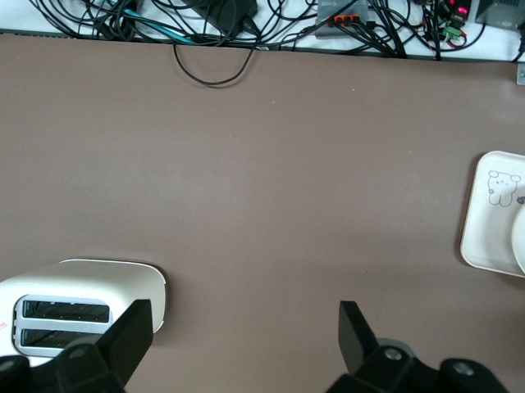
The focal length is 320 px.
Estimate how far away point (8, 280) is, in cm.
46.1
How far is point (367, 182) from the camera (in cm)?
60.3
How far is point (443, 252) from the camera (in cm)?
59.5
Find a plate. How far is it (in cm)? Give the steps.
Position in the image: (498, 186)
Edge pixels: (492, 151), (492, 270)
Size in the image = 270 − 151 = 119 px
Actual size ≈ 22.3 cm
Depth = focal length × actual size / size in the image = 320 × 22.3 / 119 = 60.0 cm
